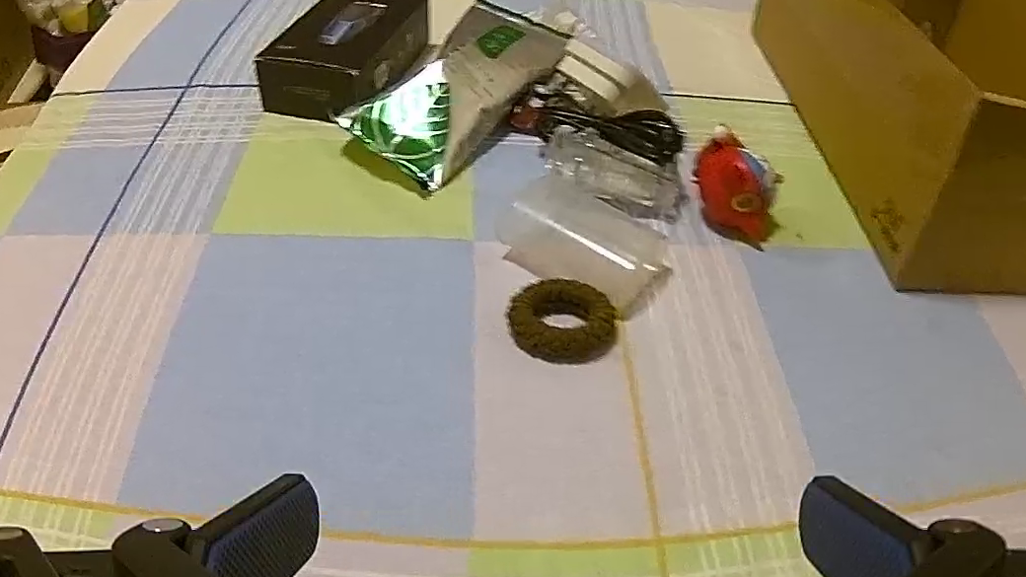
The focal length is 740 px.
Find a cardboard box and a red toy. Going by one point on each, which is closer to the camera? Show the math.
Cardboard box: at (993, 148), depth: about 32.1 cm
Red toy: at (736, 183), depth: about 39.0 cm
Comparison: 32.1 < 39.0
Closer: cardboard box
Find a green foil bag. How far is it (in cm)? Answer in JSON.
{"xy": [434, 116], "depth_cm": 42.4}
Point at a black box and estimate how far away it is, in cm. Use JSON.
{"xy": [363, 36], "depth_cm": 46.0}
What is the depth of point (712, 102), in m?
0.526
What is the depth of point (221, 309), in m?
0.334
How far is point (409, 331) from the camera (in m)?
0.338
